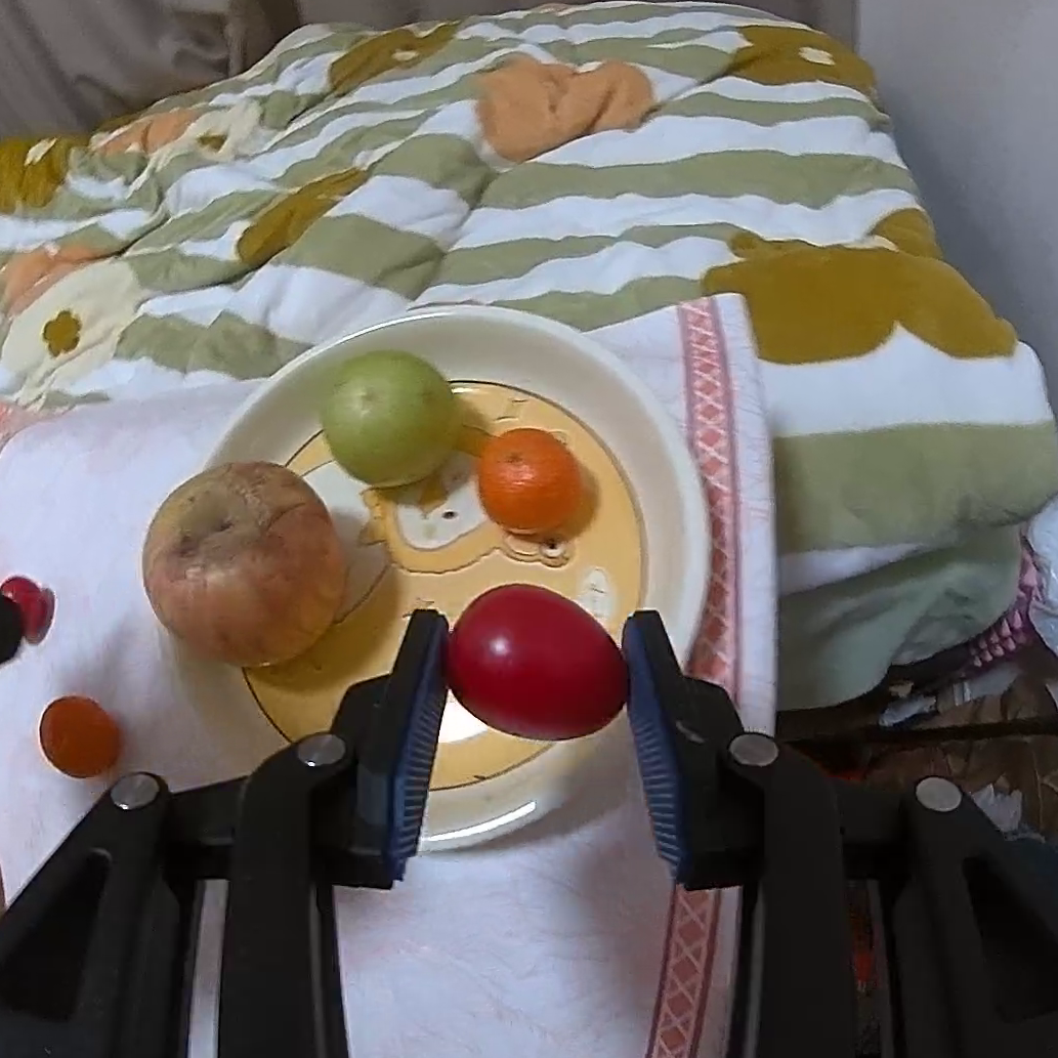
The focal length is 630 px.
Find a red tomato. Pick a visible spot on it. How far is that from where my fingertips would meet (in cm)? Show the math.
Where the fingertips would meet: pixel (535, 648), depth ≈ 12.9 cm
Red tomato: pixel (537, 665), depth ≈ 10.2 cm
Ahead = object depth - fingertip depth = 10.2 - 12.9 = -2.7 cm
Right of the fingertips ≈ 0.0 cm
Down from the fingertips ≈ -0.5 cm
Distance = sqrt(ahead^2 + right^2 + down^2) = sqrt((-2.7)^2 + 0.0^2 + (-0.5)^2) = 2.7 cm
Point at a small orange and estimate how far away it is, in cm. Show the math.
Pixel: (531, 484)
Edges: (519, 428), (540, 533)
Apparent span = sqrt((540 - 519)^2 + (533 - 428)^2) = 107 px
Real span ≈ 3.6 cm
Depth = focal length * real span / apparent span = 630 * 3.6 / 107 = 21.2 cm
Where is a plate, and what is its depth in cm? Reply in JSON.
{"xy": [423, 545], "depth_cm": 23.3}
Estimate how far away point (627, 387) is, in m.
0.22
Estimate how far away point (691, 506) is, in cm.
19.0
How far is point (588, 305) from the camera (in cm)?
46.1
